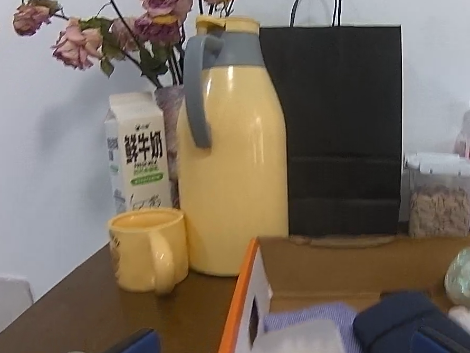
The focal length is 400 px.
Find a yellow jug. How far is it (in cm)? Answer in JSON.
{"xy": [231, 177], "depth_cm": 44.8}
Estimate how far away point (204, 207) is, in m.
0.460
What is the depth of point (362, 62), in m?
0.531
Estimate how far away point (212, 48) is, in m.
0.412
